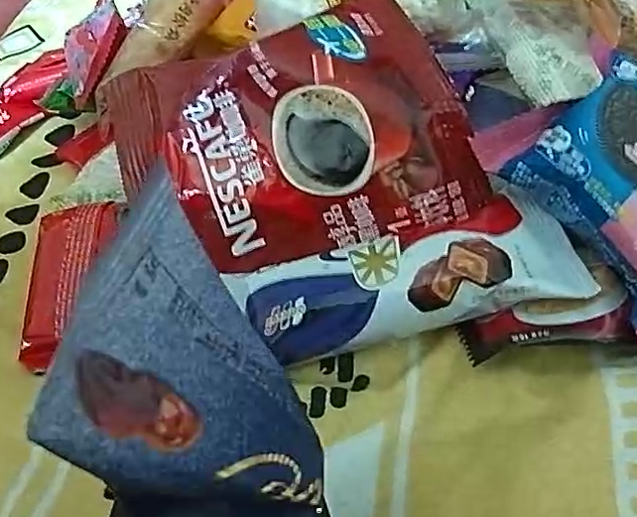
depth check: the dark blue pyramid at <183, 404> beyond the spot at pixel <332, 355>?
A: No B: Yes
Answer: A: No
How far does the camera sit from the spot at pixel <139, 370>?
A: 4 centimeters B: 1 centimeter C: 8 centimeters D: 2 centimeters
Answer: C: 8 centimeters
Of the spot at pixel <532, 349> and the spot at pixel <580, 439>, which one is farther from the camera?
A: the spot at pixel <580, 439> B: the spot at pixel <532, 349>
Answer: B: the spot at pixel <532, 349>
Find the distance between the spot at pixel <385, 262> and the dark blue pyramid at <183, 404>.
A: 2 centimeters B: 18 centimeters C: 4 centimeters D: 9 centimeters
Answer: D: 9 centimeters
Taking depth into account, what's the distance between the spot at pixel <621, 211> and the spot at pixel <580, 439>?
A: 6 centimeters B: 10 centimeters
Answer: A: 6 centimeters
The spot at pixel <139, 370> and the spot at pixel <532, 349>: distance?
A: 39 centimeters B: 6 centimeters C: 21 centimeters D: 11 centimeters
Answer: D: 11 centimeters
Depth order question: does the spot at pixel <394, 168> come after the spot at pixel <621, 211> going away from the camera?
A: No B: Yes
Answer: B: Yes
